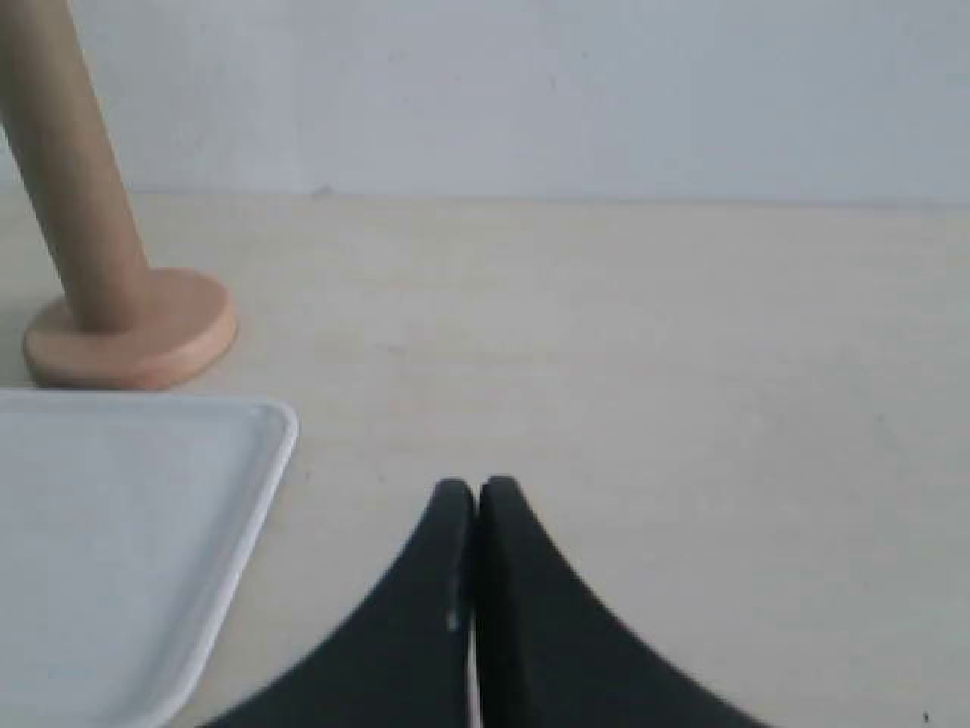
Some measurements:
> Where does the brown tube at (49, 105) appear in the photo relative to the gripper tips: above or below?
above
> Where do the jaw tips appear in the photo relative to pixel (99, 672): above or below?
above
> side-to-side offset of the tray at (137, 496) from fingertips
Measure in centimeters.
left 17.2
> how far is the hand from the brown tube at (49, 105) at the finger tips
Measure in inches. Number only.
15.2
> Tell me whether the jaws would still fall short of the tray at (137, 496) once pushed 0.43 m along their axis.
no
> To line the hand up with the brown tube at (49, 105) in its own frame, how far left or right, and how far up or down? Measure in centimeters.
left 22.2, up 4.6
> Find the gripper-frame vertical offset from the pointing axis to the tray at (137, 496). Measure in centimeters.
down 13.9
